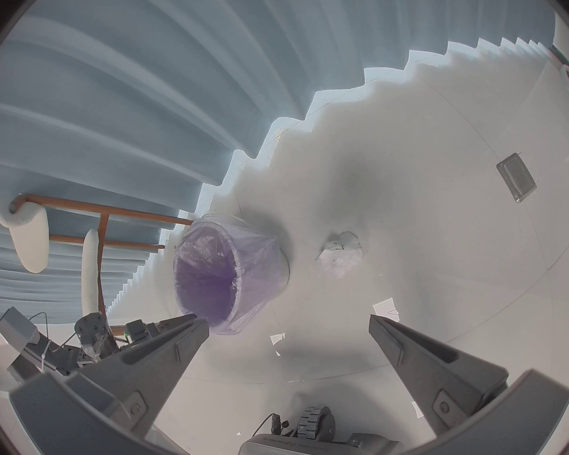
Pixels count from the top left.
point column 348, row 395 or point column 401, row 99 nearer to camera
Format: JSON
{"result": "point column 348, row 395"}

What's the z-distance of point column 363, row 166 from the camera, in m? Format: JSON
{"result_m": 0.458}

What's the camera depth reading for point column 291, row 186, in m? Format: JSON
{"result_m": 0.554}

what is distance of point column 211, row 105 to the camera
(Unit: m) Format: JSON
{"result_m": 0.392}

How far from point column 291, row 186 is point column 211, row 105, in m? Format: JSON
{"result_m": 0.329}

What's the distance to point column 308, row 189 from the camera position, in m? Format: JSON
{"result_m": 0.525}

